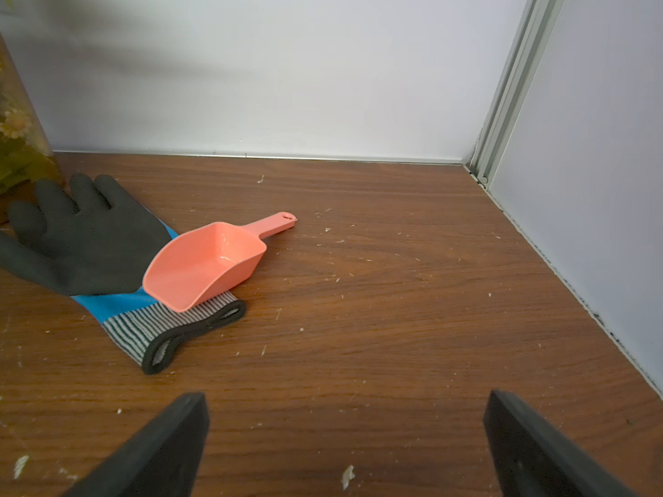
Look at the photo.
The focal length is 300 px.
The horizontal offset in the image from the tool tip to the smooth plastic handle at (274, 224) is 0.06 m left.
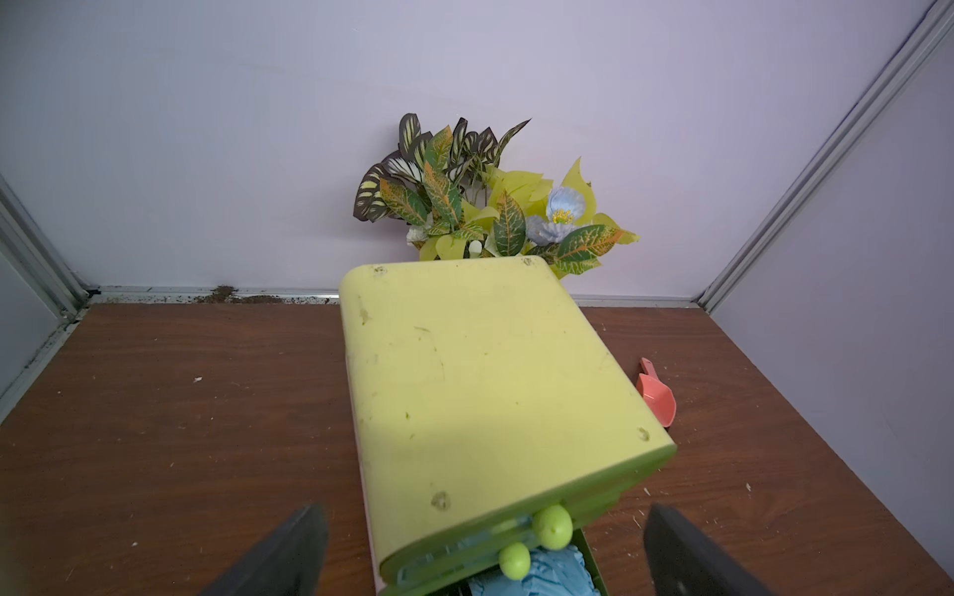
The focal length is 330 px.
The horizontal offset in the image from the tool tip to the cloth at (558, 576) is 0.07 m right.
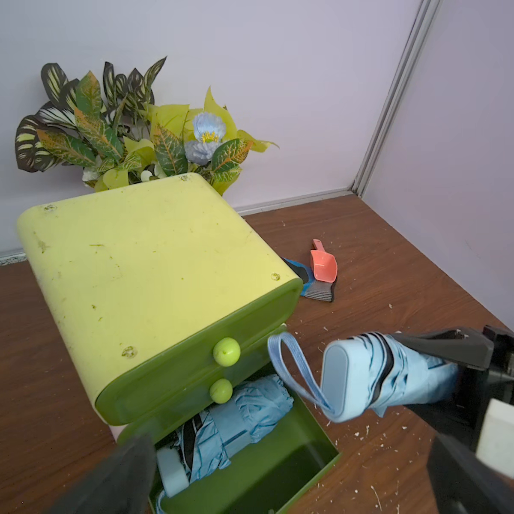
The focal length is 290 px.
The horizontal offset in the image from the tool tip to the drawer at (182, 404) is 0.10 m left.
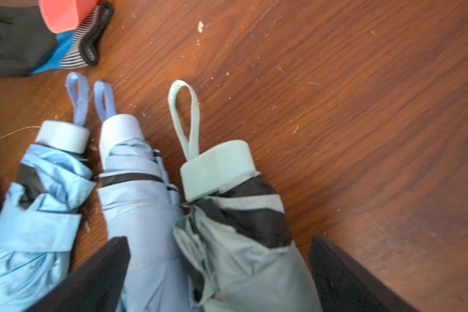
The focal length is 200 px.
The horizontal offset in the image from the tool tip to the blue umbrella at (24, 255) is 0.17 m left.
